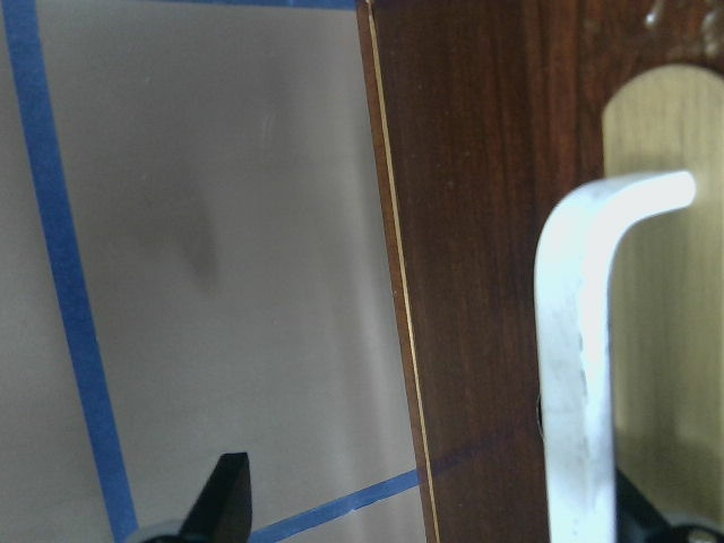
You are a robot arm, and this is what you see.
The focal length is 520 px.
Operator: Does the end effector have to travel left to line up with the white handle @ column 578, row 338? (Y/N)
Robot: N.
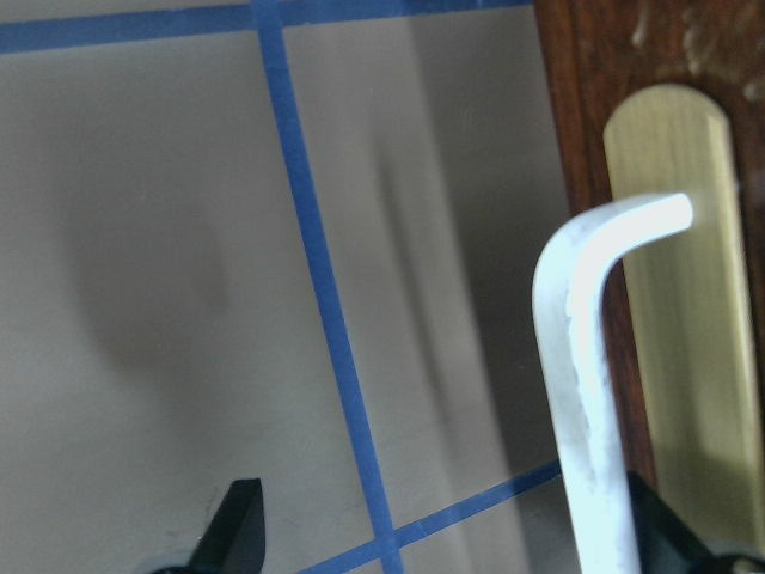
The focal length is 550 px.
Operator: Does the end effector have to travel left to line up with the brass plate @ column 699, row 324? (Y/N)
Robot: N.
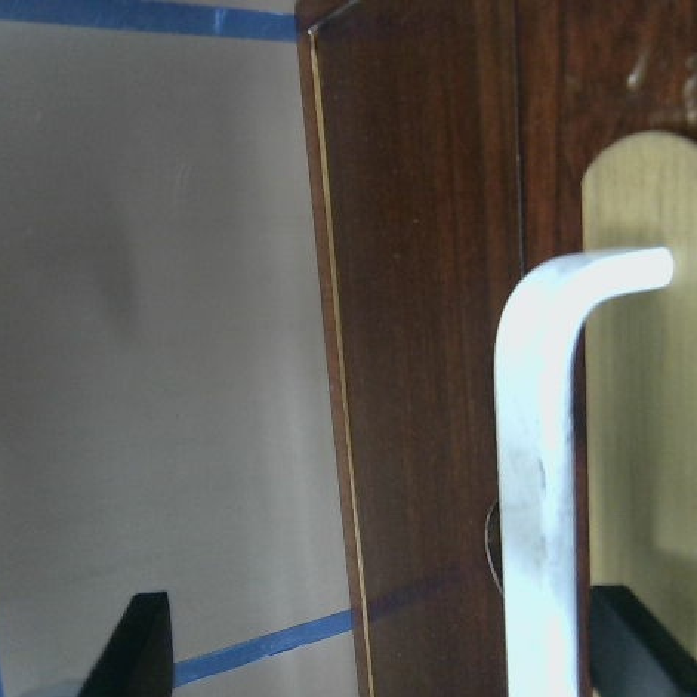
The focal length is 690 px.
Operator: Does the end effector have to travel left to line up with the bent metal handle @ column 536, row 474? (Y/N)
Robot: N.
